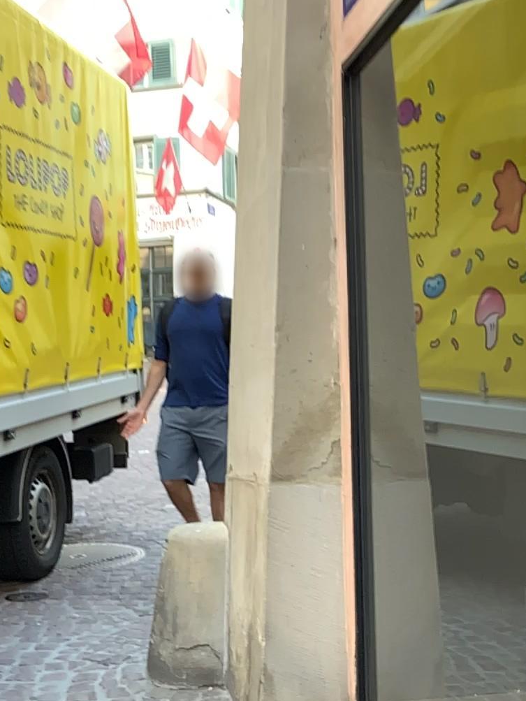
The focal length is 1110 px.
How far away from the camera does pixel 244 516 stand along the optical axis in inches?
142

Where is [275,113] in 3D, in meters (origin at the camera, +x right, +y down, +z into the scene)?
(0.04, -0.73, 3.48)

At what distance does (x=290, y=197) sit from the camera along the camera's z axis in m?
3.32

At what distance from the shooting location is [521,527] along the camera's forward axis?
316cm

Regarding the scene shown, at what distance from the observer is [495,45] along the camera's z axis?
3.04 metres

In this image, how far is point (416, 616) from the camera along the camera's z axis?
3.04m

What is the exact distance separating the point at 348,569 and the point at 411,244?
95cm

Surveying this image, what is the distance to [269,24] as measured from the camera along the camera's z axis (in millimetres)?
3595

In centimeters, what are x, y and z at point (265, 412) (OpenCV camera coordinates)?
(1, 19, 344)

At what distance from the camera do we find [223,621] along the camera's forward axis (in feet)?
11.9

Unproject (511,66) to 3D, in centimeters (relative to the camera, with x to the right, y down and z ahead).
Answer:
(69, -78, 309)

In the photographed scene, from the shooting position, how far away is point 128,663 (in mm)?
4028

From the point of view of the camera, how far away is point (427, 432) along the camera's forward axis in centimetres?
316
